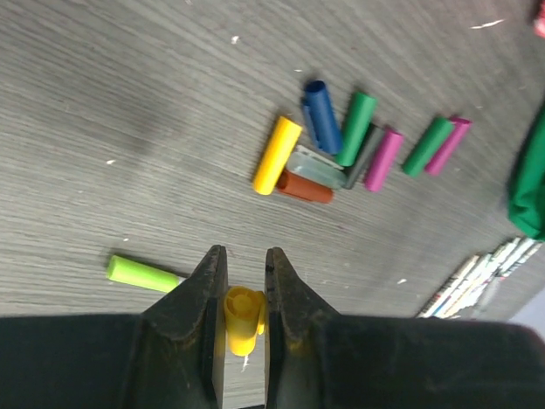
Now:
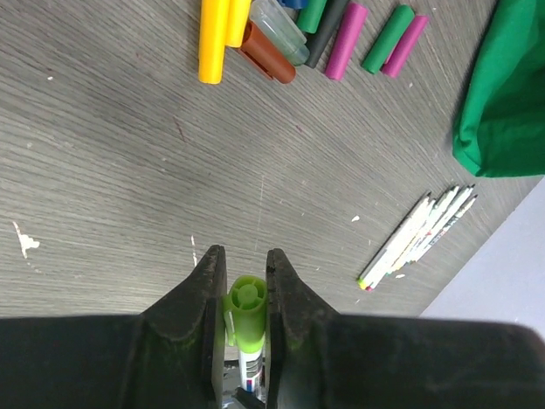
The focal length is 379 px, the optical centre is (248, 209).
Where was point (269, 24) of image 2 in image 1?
[306, 169]
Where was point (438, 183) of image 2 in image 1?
[494, 238]
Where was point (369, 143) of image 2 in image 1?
[414, 223]
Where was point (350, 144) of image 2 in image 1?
[393, 227]
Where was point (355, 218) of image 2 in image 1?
[402, 280]
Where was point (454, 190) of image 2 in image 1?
[514, 241]
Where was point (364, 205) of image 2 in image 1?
[410, 270]
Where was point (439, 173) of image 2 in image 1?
[495, 229]
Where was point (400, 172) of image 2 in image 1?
[449, 237]
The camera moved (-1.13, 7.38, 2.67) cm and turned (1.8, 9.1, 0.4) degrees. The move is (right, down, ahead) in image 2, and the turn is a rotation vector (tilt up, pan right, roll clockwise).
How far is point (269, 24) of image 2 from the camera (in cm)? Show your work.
Same point in image 1: (306, 169)
Lens distortion: small
With the camera's turn undone = (306, 169) rotated by (-1.8, -9.1, -0.4) degrees = (245, 181)
Disparity in y = 181 - 24 = 157 px
Pixels from centre = 181 - 209 = -28 px
Depth = (focal length * move down - pixels from centre * move ahead) / disparity = (379 * 7.38 - (-28) * 2.67) / 157 = (2797.02 - (-74.76)) / 157 = 2871.78 / 157 = 18.3 cm
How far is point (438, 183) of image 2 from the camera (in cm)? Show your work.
Same point in image 1: (494, 238)
Lens distortion: small
With the camera's turn undone = (494, 238) rotated by (-1.8, -9.1, -0.4) degrees = (417, 246)
Disparity in y = 246 - 183 = 63 px
Pixels from centre = 246 - 209 = 37 px
Depth = (focal length * move down - pixels from centre * move ahead) / disparity = (379 * 7.38 - 37 * 2.67) / 63 = (2797.02 - 98.79) / 63 = 2698.23 / 63 = 42.8 cm
